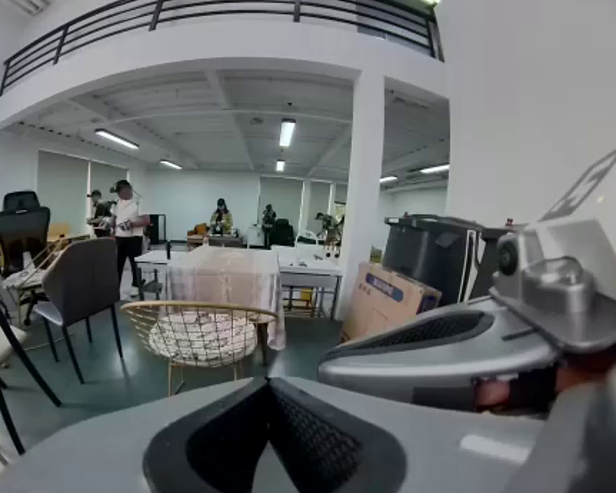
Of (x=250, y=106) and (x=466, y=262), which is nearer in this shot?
(x=466, y=262)

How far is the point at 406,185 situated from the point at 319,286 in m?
4.75

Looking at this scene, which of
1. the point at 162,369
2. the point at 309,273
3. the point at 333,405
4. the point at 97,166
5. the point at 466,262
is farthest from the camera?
the point at 97,166

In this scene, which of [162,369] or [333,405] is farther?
[162,369]

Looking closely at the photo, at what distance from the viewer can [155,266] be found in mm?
1695

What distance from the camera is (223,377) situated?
105.5 centimetres

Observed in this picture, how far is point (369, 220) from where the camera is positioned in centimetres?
189.5

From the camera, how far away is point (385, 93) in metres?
2.23

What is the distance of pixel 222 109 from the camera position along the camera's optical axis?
2604mm

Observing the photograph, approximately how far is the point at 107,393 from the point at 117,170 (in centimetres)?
599.8

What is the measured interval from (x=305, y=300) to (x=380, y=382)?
8.281 feet

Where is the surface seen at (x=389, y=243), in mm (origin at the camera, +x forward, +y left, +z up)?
(1616, -610, 28)

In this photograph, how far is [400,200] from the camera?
6267mm

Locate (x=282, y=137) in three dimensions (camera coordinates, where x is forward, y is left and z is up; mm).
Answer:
(3434, 379, 1813)

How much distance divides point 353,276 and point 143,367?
1783 mm

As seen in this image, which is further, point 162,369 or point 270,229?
point 270,229

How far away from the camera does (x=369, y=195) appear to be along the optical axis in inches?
73.42

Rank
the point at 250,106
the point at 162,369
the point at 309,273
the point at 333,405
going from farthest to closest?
the point at 250,106, the point at 309,273, the point at 162,369, the point at 333,405

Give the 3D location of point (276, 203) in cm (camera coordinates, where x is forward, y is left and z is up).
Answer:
(541.7, 77.6, 109.8)

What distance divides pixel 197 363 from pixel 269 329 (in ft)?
1.91

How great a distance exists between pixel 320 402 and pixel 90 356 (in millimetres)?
1700

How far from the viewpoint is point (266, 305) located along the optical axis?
3.594ft

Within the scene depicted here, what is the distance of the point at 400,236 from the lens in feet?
4.76
